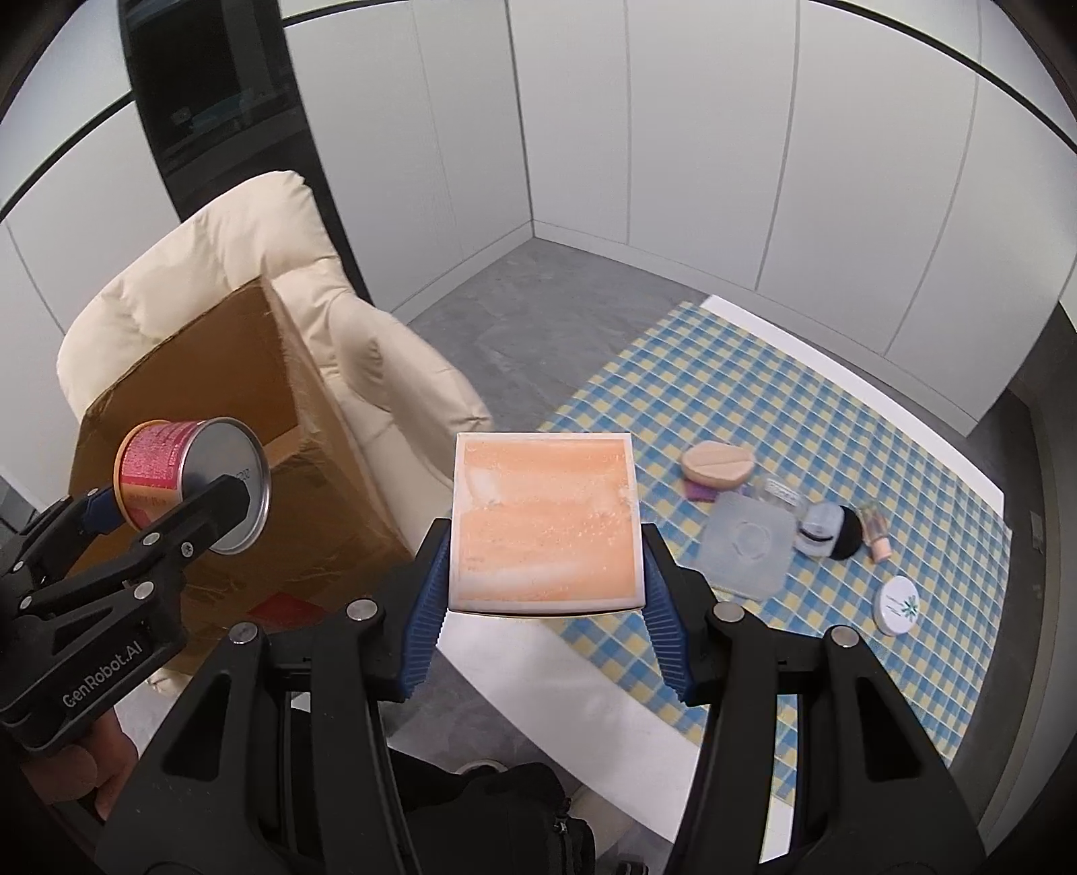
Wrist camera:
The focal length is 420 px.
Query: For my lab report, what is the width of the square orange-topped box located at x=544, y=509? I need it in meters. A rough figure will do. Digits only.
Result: 0.05
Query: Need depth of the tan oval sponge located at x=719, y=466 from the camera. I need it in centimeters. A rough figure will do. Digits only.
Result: 34
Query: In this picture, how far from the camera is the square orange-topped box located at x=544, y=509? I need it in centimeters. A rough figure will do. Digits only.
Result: 11
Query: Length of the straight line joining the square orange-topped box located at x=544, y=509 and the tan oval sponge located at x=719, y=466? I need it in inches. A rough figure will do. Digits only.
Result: 11
